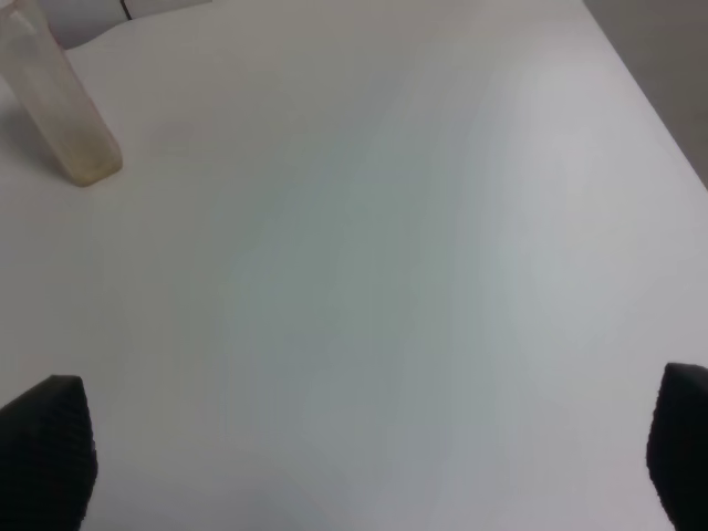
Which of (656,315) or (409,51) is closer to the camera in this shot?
(656,315)

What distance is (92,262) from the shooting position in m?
0.48

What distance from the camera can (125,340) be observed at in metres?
0.43

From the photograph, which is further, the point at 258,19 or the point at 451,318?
the point at 258,19

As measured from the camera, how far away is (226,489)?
366 mm

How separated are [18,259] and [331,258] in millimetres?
227

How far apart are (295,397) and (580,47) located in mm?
393

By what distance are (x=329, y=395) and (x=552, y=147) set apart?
25.8 centimetres

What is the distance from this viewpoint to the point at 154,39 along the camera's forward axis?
653 mm

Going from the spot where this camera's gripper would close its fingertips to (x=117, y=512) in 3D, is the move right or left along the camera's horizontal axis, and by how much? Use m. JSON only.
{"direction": "left", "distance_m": 0.130}

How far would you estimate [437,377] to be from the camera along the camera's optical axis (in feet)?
1.30

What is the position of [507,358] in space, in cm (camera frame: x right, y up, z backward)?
(8.9, -5.5, -39.9)

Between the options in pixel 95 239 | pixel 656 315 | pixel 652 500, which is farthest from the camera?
pixel 95 239

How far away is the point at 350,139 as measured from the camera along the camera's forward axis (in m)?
0.54

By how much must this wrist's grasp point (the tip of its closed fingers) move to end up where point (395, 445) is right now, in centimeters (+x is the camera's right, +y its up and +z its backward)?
(1.9, -6.9, -25.2)

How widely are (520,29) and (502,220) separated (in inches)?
9.09

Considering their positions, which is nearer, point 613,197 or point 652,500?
point 652,500

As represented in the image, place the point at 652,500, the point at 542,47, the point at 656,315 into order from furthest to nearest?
the point at 542,47 → the point at 656,315 → the point at 652,500

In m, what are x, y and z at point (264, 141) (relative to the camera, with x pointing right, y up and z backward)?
(-0.074, 0.101, -0.544)

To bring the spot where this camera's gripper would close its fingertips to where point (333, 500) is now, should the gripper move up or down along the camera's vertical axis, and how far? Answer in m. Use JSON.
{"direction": "down", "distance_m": 0.093}

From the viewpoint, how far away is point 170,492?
368 mm

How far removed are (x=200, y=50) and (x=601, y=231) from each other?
40.0 cm

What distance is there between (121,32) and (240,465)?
1.567 ft

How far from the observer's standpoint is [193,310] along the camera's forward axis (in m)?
0.44

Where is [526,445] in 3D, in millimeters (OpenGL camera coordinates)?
(91, -96, -365)

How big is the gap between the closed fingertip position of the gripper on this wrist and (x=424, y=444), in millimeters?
262

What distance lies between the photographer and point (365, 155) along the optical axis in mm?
522
